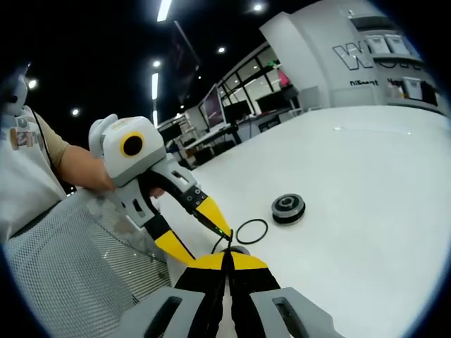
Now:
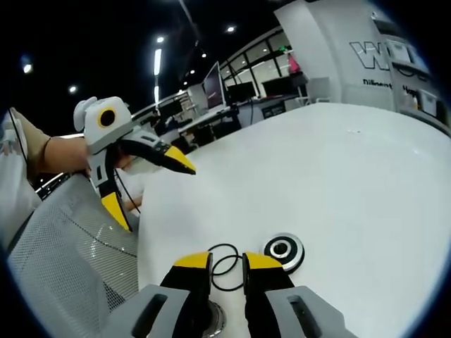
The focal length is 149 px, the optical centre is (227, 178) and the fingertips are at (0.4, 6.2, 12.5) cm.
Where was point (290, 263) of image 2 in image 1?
[294, 209]
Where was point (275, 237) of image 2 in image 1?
[282, 197]
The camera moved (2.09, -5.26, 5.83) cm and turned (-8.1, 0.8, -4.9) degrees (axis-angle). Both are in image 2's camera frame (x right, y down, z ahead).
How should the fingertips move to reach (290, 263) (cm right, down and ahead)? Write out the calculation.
In image 1: (294, 209)
Lens distortion: too large to triangulate
Estimated depth ≈ 10.4 cm
Right of the camera ≈ 5.3 cm
Down from the camera ≈ 7.2 cm
From the fingertips = (right, down, depth) - fingertips = (5.3, 7.2, 10.4) - (0.4, 6.2, 12.5) = (4.9, 1.0, -2.1) cm
Would the fingertips close on that exact spot? maybe
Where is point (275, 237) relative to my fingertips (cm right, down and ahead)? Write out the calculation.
In image 1: (282, 197)
Lens distortion: small
Corrected for the turn = (282, 197) rotated by (8.1, -0.8, 4.9) degrees = (278, 180)
Parallax in y = 180 - 237 = -57 px
Pixels from centre = 180 - 178 = 2 px
Depth = (focal length · move down - pixels from centre · move ahead) / parallax = (149 · (-5.26) - 2 · 5.83) / (-57) = (-783.74 - 11.66) / (-57) = -795.4 / (-57) = 14.0 cm
Right of the camera ≈ 5.0 cm
Down from the camera ≈ 6.2 cm
From the fingertips = (right, down, depth) - fingertips = (5.0, 6.2, 14.0) - (0.4, 6.2, 12.5) = (4.6, 0.0, 1.5) cm
Would the fingertips close on that exact spot? maybe
